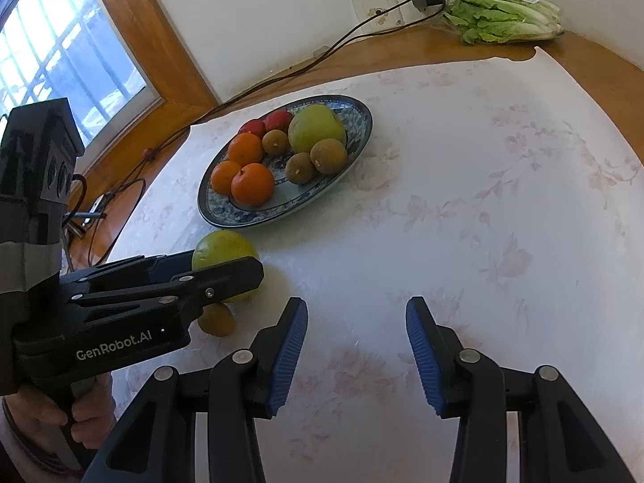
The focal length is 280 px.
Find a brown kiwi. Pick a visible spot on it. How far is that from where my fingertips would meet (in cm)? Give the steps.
Where the fingertips would meet: at (358, 309), depth ~ 12.9 cm
Brown kiwi: at (299, 167), depth ~ 19.8 cm
Ahead = object depth - fingertip depth = 19.8 - 12.9 = 6.9 cm
Right of the fingertips ~ -4.4 cm
Down from the fingertips ~ -8.5 cm
Straight-line distance = sqrt(ahead**2 + right**2 + down**2) = sqrt(6.9**2 + (-4.4)**2 + (-8.5)**2) = 11.8 cm
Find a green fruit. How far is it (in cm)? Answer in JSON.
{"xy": [316, 123], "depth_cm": 19.4}
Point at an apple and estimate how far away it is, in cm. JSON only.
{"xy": [254, 125], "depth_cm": 24.9}
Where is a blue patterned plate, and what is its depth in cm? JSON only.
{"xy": [222, 212], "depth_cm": 21.7}
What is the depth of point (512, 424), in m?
0.088
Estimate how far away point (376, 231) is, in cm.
17.1
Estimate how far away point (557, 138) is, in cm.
16.2
